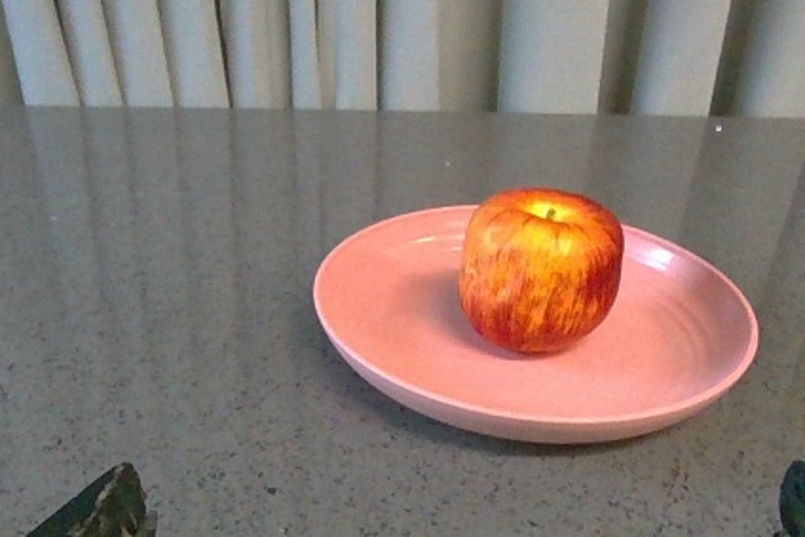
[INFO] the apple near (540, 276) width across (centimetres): 6
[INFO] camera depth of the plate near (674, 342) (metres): 0.34
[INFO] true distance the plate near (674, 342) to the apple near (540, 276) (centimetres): 9
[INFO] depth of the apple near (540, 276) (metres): 0.30
